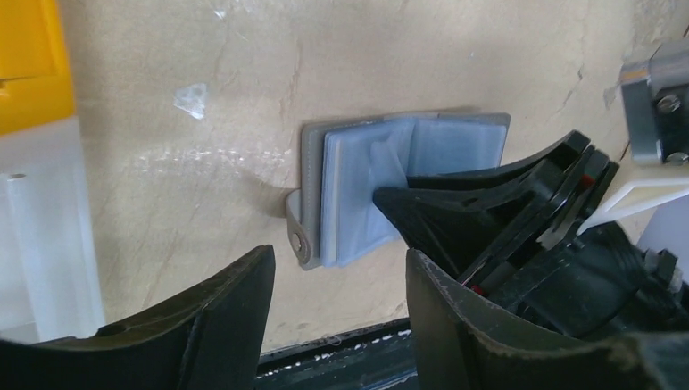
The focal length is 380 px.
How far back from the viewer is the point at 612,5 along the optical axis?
329 millimetres

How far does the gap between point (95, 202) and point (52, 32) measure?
0.280ft

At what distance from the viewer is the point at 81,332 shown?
16.7 cm

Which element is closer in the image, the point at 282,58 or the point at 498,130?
the point at 282,58

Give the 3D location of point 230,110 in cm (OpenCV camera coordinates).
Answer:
(-5.8, -4.3, 19.8)

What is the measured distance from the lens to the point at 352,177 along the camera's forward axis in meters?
0.24

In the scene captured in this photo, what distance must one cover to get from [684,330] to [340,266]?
187mm

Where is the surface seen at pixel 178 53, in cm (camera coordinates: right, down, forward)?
(-7.5, -6.4, 17.5)

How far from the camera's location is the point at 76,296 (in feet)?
0.53

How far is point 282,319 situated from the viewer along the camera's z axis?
0.925 feet

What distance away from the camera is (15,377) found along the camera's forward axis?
4.1 centimetres

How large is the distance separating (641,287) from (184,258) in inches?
9.04

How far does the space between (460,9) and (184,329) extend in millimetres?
249

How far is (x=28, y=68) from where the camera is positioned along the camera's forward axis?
0.389 feet

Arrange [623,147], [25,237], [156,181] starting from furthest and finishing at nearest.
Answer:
[623,147] > [156,181] > [25,237]

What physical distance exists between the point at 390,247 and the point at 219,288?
0.737ft

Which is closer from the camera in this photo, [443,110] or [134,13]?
[134,13]

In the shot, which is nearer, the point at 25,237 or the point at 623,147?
the point at 25,237

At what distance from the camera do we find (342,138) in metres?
0.23

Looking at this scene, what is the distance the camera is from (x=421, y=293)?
112 mm

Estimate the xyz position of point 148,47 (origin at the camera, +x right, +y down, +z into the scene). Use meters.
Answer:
(-0.085, -0.064, 0.168)

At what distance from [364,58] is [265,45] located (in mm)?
61

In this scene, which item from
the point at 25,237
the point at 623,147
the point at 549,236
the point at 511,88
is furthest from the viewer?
the point at 623,147
